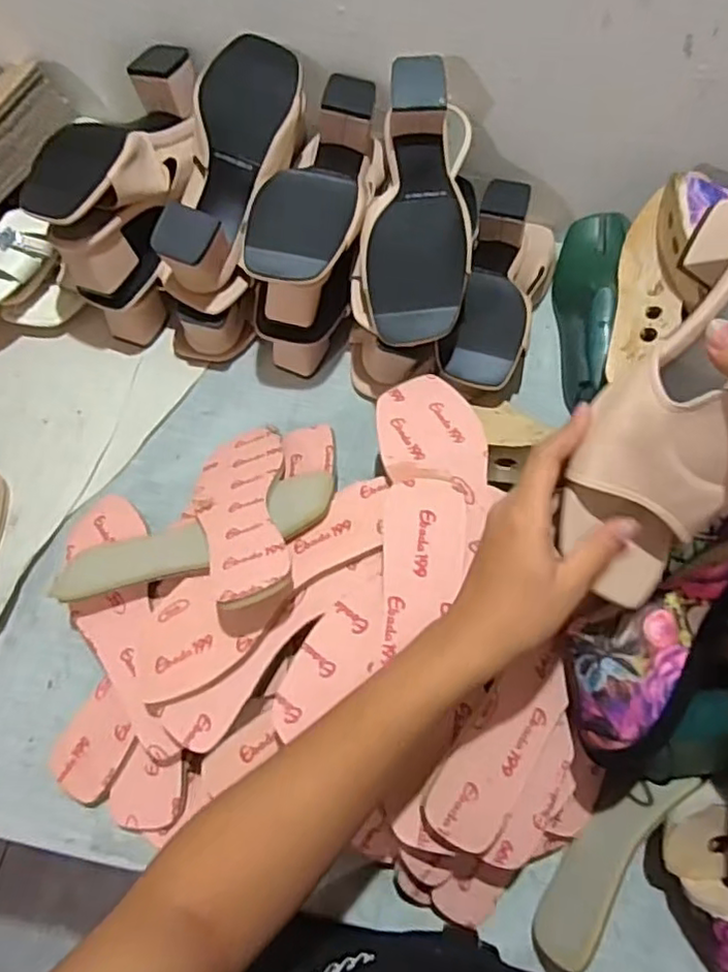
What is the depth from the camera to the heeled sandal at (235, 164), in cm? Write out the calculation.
Opposite edges: (271, 41), (194, 295)
True span across the line of sight ≈ 24.1 cm
Span in pixels = √((271 − 194)² + (295 − 41)²) = 265 px
Focal length ≈ 660 px
Depth = focal length × true span / span in pixels = 660 × 24.1 / 265 = 60.0 cm
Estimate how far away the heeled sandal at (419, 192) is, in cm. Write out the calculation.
Opposite edges: (443, 61), (395, 352)
True span across the line of sight ≈ 26.4 cm
Span in pixels = √((443 − 395)² + (352 − 61)²) = 295 px
Depth = focal length × true span / span in pixels = 660 × 26.4 / 295 = 59.1 cm
